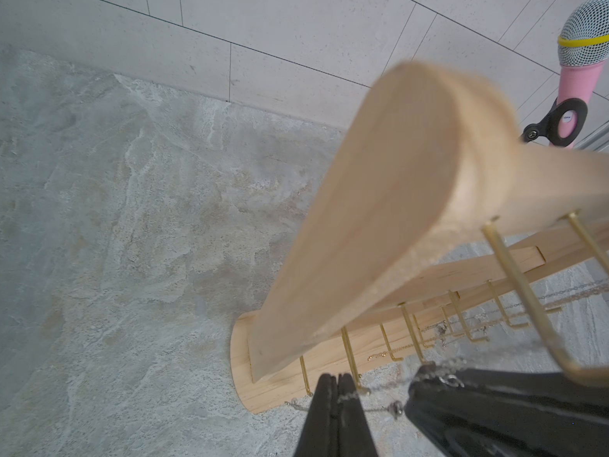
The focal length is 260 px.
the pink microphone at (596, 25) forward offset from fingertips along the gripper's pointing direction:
0.23 meters
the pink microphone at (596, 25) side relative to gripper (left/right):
right
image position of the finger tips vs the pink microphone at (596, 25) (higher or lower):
lower
